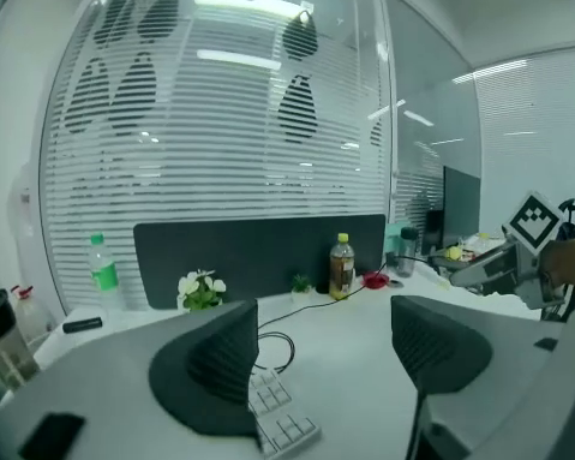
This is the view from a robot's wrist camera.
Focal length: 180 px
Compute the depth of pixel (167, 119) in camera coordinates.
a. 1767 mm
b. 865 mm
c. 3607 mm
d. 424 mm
d. 424 mm
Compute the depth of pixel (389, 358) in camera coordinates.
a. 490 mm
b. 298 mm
b. 298 mm
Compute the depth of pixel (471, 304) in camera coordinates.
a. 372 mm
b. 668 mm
a. 372 mm
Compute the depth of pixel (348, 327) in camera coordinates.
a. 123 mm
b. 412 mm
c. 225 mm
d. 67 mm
b. 412 mm
